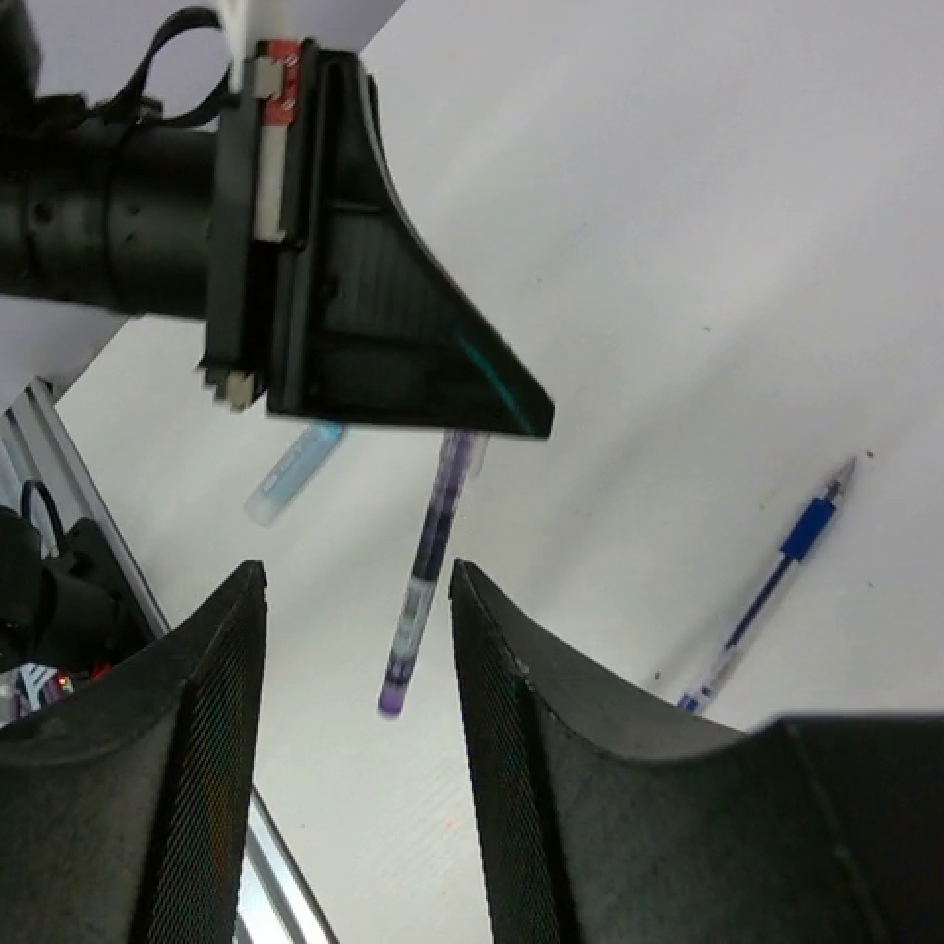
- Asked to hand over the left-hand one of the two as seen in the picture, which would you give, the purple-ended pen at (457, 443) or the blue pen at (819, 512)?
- the purple-ended pen
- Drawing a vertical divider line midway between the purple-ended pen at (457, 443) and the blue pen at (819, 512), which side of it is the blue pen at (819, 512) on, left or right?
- right
